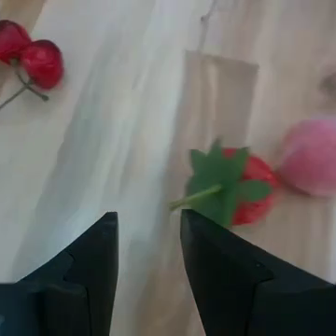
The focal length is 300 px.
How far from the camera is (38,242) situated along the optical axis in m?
0.136

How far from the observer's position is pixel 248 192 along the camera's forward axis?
125 millimetres

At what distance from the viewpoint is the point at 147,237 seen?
0.461ft

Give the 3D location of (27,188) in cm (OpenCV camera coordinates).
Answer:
(-7.1, 1.0, 14.4)

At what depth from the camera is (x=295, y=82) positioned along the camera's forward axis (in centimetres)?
17.2

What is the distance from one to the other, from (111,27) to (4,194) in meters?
0.115

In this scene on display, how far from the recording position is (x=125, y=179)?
5.85 inches

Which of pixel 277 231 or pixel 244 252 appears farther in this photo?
pixel 277 231

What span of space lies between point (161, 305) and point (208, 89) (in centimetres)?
11.1

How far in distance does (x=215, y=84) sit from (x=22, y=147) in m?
0.109

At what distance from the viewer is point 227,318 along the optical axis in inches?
2.84

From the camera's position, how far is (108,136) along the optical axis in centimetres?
15.5

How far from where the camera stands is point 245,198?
0.413 feet

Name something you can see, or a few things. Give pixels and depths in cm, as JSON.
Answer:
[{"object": "strawberry", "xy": [239, 187], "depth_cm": 12.7}, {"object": "pink peach", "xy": [324, 156], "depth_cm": 14.2}]

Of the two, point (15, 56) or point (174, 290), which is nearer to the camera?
point (174, 290)

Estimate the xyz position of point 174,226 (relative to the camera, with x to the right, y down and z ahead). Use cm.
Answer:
(0.2, 2.7, 14.3)

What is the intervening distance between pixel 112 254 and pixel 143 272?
0.057 metres

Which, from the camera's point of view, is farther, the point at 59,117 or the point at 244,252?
the point at 59,117
